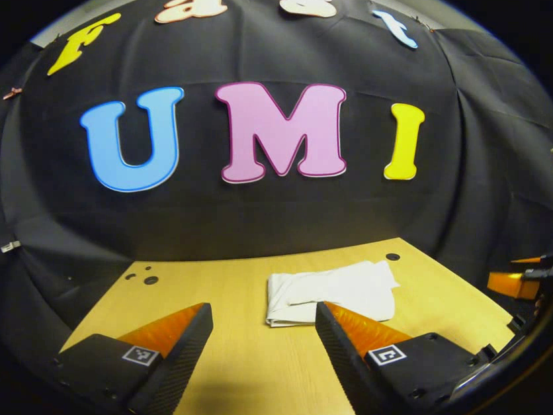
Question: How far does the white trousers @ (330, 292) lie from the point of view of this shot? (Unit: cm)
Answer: about 47.3 cm

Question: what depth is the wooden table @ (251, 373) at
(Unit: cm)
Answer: about 26.6 cm

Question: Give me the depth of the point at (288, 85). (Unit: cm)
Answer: about 44.9 cm

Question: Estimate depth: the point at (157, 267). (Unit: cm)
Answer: about 62.0 cm

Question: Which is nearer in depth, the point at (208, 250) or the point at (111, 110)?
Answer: the point at (111, 110)

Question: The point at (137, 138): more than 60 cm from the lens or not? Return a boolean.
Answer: false

